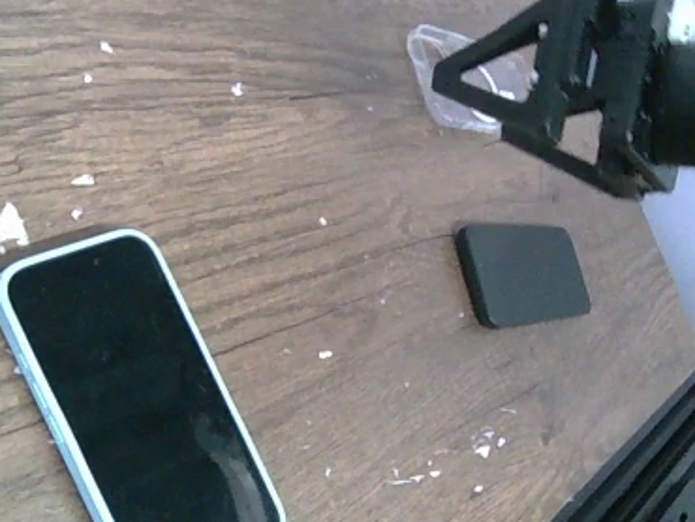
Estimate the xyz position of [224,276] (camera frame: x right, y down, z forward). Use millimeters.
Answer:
(-60, 8, 354)

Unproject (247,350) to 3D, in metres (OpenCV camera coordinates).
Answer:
(-0.048, 0.043, 0.348)

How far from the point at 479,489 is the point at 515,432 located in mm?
57

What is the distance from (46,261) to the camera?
0.921 ft

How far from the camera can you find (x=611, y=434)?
0.556 m

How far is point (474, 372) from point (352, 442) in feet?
0.395

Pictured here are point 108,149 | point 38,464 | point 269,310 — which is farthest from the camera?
point 269,310

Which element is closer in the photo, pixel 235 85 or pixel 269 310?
pixel 269 310

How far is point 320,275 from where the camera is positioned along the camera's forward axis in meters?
0.400

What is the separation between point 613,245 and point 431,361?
11.86 inches

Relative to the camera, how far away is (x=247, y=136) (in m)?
0.398

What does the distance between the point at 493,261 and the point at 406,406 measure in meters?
0.139

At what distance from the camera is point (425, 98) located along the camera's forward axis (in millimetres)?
532

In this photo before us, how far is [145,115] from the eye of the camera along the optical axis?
0.355 m

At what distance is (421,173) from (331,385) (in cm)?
18.1

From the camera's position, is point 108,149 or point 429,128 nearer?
point 108,149

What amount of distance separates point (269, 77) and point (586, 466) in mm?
340

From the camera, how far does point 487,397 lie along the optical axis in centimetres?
46.5

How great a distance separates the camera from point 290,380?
0.359 metres

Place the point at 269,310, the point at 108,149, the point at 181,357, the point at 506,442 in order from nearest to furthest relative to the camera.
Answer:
the point at 181,357 → the point at 108,149 → the point at 269,310 → the point at 506,442

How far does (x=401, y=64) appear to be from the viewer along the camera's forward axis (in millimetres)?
527

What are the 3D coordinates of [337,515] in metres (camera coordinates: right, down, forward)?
(-0.005, 0.124, 0.351)

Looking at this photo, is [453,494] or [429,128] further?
[429,128]
